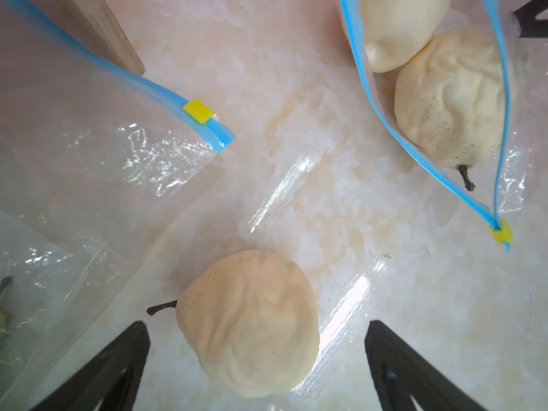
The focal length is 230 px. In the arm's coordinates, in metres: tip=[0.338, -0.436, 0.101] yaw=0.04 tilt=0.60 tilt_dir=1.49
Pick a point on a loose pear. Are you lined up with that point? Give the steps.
Loose pear: pixel (248, 341)
Spot straight below the gripper: (255, 313)
Offset right in the image ≈ -0.004 m
Offset up in the image ≈ -0.013 m
Image right, in the arm's axes = (cos(yaw), sin(yaw)) = (cos(0.04), sin(0.04)) = (0.999, 0.040)
Image up, in the arm's axes = (-sin(yaw), cos(yaw)) = (-0.040, 0.999)
Move = offset right × image right + offset up × image up = -0.004 × (0.999, 0.040) + (-0.013) × (-0.040, 0.999) = (-0.003, -0.013) m
Goal = tip + move = (0.338, -0.436) + (-0.003, -0.013) = (0.335, -0.449) m
Length of the move = √((-0.003)² + (-0.013)²) = 0.013 m
Lined up (within 0.02 m)? 0.013 < 0.02, so yes
